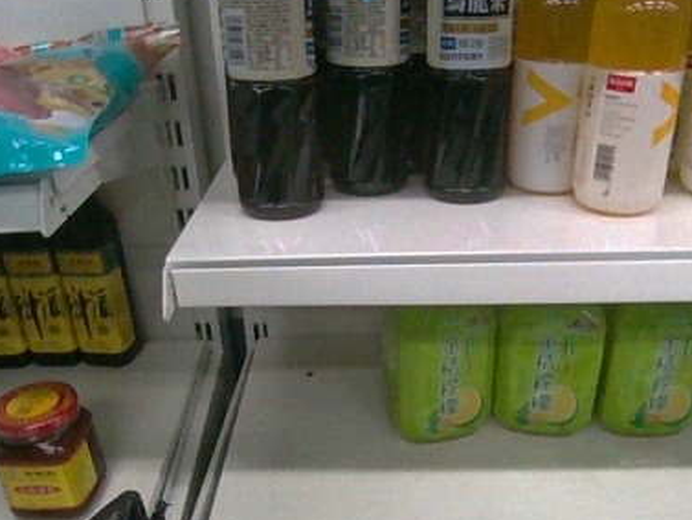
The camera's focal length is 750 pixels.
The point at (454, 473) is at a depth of 0.672 meters.
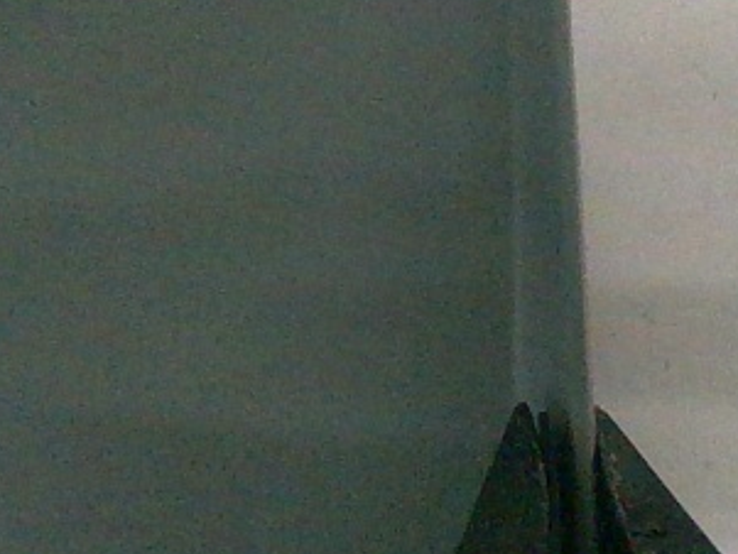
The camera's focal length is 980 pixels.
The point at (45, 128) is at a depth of 0.160 meters.
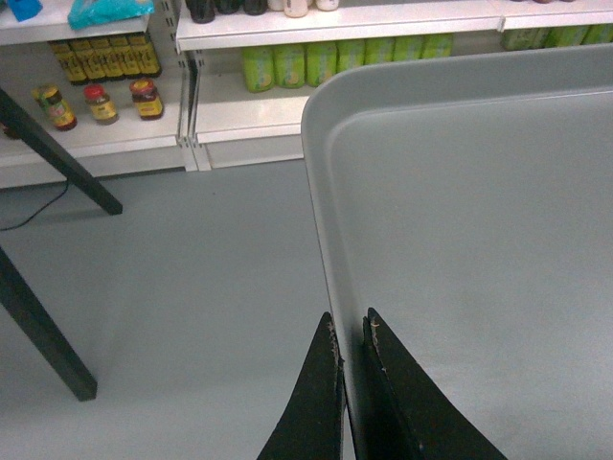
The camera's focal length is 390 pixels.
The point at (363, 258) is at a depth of 0.117 meters.
